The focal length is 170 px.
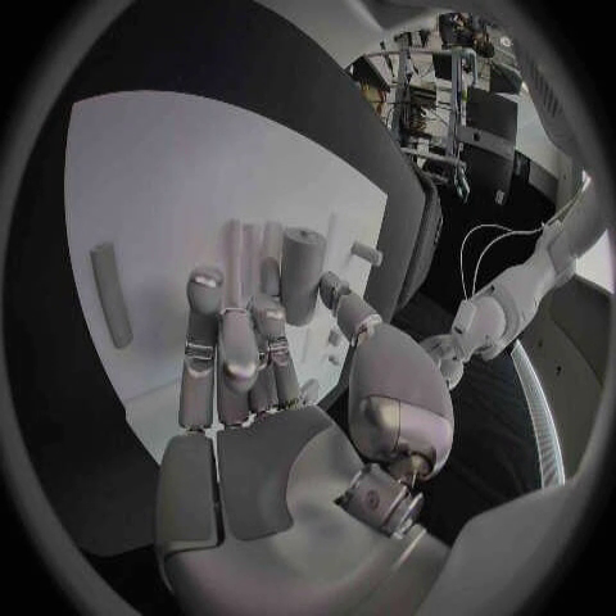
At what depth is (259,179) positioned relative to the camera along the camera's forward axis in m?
0.119

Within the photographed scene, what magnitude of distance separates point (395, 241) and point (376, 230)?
6.67 inches

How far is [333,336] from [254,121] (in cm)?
25.0

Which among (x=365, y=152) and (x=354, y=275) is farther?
(x=354, y=275)

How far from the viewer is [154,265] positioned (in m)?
0.088

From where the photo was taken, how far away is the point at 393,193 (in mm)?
306

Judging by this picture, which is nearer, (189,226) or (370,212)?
(189,226)

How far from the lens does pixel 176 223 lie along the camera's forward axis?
0.090 metres

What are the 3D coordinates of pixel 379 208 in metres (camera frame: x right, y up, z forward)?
(0.135, 0.142, 0.273)

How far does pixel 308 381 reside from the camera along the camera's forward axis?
30.5 centimetres

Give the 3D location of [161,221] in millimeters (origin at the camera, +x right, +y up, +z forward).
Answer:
(-91, 44, 82)

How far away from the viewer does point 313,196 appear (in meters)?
0.163

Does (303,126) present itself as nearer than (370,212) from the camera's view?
Yes

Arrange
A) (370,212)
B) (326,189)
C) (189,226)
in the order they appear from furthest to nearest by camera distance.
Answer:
(370,212)
(326,189)
(189,226)

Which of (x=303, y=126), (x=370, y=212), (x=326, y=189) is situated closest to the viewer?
(x=303, y=126)

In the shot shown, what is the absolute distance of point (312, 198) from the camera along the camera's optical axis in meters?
0.162

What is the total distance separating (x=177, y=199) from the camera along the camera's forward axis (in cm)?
8.4

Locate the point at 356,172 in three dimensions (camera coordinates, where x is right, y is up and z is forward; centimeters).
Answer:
(6.9, 14.2, 19.5)

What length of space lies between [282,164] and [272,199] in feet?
0.085

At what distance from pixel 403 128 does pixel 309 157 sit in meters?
1.192

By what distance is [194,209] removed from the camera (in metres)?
0.095

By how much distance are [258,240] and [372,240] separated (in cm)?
23.6

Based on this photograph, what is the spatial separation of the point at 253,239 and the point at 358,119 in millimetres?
191
